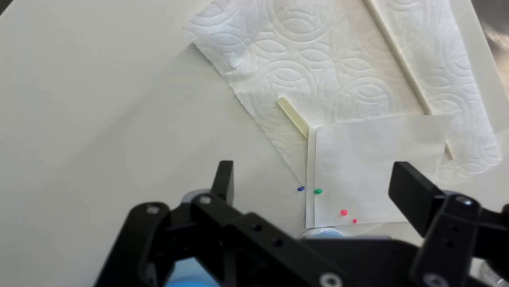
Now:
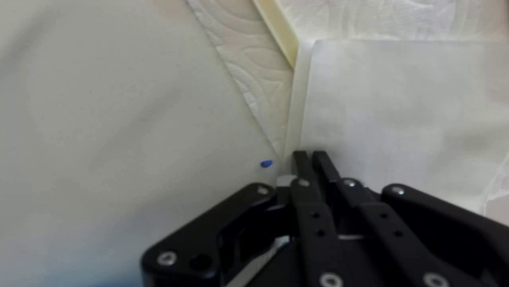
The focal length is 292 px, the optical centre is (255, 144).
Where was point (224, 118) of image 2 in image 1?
[271, 169]
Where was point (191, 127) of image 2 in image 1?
[252, 175]
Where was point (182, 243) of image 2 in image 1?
on the gripper
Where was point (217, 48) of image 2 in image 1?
[266, 134]
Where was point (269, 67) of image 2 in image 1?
[294, 140]
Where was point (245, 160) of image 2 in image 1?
[283, 190]
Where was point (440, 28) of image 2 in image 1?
[383, 112]
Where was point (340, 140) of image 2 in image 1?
[337, 173]
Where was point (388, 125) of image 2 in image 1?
[363, 162]
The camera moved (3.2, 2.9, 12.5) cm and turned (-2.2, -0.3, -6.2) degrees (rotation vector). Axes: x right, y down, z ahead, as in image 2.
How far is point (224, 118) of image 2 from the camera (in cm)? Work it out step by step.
Same point in image 1: (271, 169)
Lens distortion: small
With the camera's turn undone = (271, 169) rotated by (2.2, 0.3, 6.2) degrees = (270, 159)
Parallax in x = 270 − 224 = 46 px
Pixels from centre = 270 − 255 = 15 px
Depth = (focal length × move right − pixels from centre × move ahead) ÷ parallax = (292 × 3.2 − 15 × 12.5) ÷ 46 = (934.4 − 187.5) ÷ 46 = 746.9 ÷ 46 = 16.2 cm
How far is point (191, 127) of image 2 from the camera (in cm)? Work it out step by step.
Same point in image 1: (252, 175)
Lens distortion: small
With the camera's turn undone = (252, 175) rotated by (2.2, 0.3, 6.2) degrees = (251, 163)
Parallax in x = 251 − 191 = 60 px
Pixels from centre = 251 − 255 = -4 px
Depth = (focal length × move right − pixels from centre × move ahead) ÷ parallax = (292 × 3.2 − (-4) × 12.5) ÷ 60 = (934.4 − (-50)) ÷ 60 = 984.4 ÷ 60 = 16.4 cm
